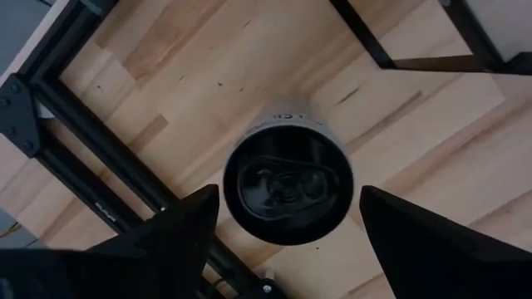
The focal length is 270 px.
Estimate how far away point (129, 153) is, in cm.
28.2
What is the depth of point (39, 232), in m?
0.33
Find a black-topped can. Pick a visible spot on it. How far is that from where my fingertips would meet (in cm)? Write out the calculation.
Where the fingertips would meet: pixel (292, 199), depth: about 11.0 cm
Black-topped can: pixel (288, 179), depth: about 10.7 cm
Forward = object depth - fingertip depth = 10.7 - 11.0 = -0.3 cm
Right of the fingertips: about -0.2 cm
Down from the fingertips: about -0.8 cm
Distance = sqrt(forward^2 + right^2 + down^2) = sqrt((-0.3)^2 + (-0.2)^2 + (-0.8)^2) = 0.9 cm
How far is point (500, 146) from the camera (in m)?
0.25
